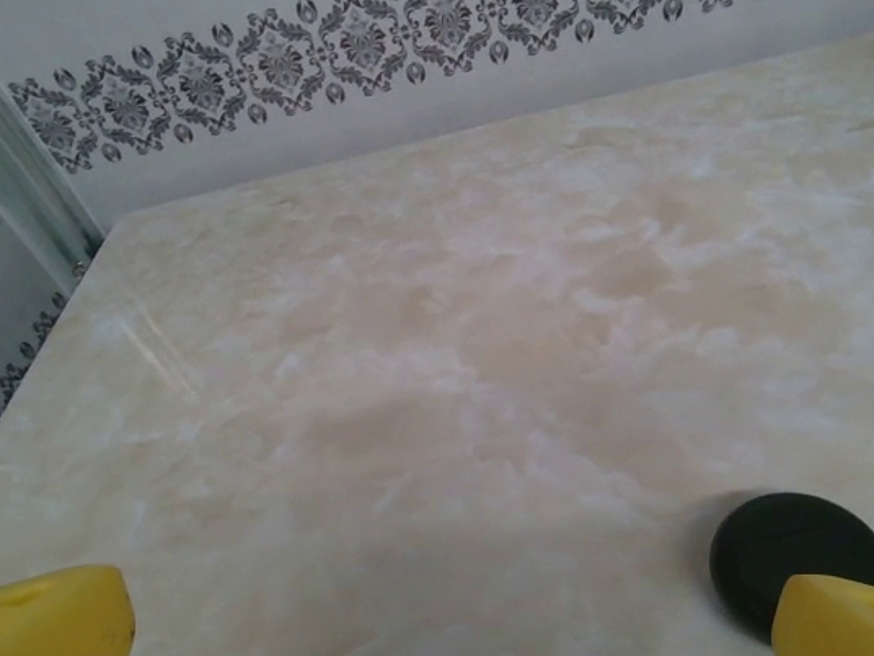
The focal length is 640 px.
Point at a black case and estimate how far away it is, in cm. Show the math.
Position in the image: (799, 554)
Opposite edges: (713, 582), (870, 528)
Span in pixels = √((870 − 713)² + (582 − 528)²) = 166 px
Physical span ≈ 5.0 cm
Distance = focal length × physical span ÷ span in pixels = 640 × 5.0 ÷ 166 = 19.3 cm
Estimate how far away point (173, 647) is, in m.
0.23
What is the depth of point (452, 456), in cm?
26.5
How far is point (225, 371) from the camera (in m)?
0.34
